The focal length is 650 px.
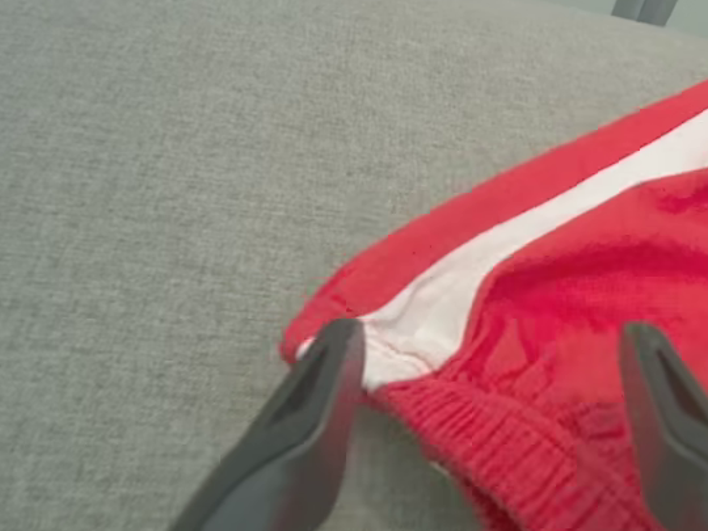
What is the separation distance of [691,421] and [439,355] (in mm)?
81

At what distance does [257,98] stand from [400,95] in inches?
2.08

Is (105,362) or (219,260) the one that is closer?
(105,362)

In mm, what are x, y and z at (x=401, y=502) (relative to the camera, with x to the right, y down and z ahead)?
(11, 53, 141)

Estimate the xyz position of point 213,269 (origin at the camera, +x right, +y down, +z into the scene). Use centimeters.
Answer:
(-3.7, 0.1, 18.2)

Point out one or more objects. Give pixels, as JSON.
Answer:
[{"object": "ribbed waistband", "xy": [538, 500]}]

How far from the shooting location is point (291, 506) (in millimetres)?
77

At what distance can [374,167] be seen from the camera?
0.714ft

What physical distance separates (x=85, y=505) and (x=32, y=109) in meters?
0.137

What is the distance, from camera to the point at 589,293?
17.4 cm

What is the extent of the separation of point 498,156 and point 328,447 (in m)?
0.166

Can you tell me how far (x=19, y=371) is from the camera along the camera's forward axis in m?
0.157

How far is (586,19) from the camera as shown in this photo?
34.6 centimetres

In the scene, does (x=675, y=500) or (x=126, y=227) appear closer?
(x=675, y=500)

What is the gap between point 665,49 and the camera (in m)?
0.326

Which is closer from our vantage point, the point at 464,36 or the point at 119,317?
the point at 119,317

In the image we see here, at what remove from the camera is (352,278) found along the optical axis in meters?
0.171

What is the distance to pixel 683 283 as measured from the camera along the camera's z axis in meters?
0.181
